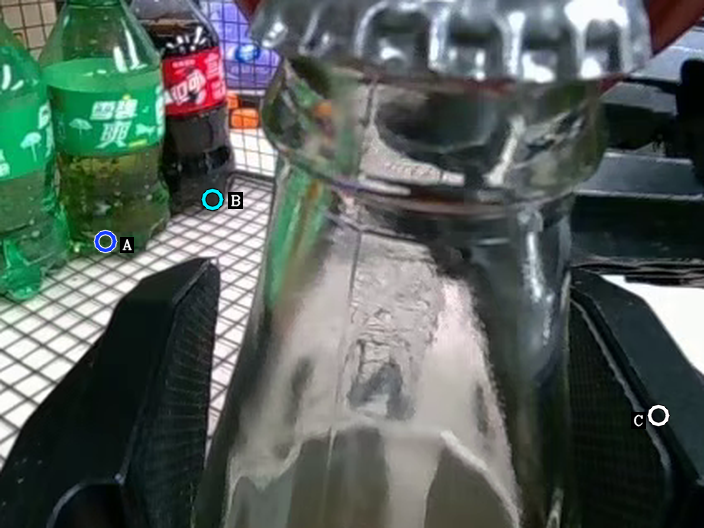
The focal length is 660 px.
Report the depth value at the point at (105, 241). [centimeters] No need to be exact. 36 cm
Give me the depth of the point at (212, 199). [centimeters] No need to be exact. 42 cm
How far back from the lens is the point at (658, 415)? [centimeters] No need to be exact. 7 cm
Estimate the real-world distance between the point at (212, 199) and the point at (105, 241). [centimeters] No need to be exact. 8 cm
